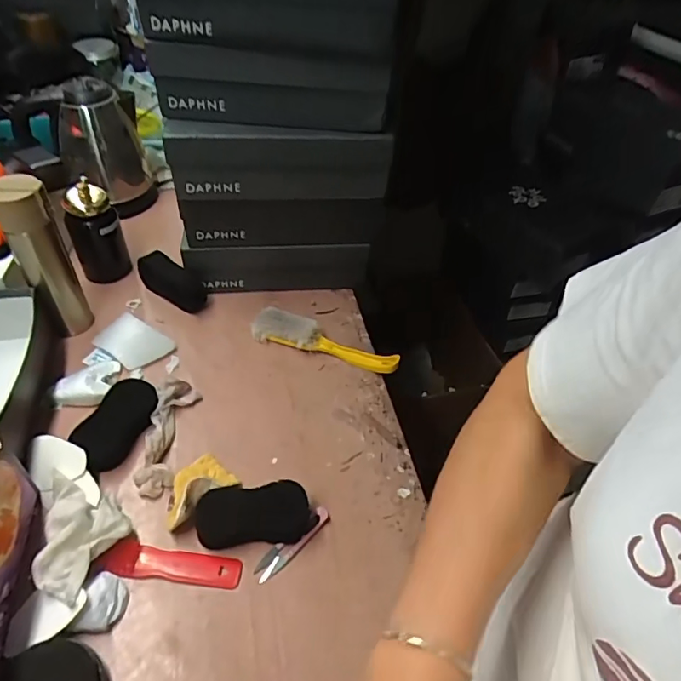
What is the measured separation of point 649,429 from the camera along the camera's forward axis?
0.776 ft

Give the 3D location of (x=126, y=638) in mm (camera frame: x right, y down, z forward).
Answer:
(-216, 301, 530)

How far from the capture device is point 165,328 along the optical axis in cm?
79.8

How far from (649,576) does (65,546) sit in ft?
1.746

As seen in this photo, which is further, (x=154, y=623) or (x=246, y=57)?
(x=246, y=57)

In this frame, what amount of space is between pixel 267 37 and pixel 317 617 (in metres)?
0.668

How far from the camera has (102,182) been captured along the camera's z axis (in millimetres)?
959

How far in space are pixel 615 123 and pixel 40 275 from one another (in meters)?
1.074

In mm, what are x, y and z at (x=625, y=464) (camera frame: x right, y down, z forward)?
(131, 57, 242)

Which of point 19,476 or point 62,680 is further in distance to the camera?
point 19,476

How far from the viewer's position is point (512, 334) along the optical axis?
119.9cm

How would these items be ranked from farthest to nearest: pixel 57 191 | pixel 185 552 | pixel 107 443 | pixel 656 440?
pixel 57 191, pixel 107 443, pixel 185 552, pixel 656 440

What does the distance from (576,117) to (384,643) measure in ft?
3.548

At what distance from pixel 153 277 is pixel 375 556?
1.760 feet

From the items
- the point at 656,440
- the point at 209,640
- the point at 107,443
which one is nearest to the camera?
the point at 656,440

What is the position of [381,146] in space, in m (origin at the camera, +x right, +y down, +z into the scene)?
(0.054, -0.255, 0.691)

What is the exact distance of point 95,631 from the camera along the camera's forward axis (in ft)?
1.726

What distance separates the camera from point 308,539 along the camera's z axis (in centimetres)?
60.2

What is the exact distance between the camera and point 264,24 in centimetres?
59.9

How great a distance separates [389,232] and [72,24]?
0.773 metres

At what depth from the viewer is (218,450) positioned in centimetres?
67.0

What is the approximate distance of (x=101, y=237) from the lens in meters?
0.817
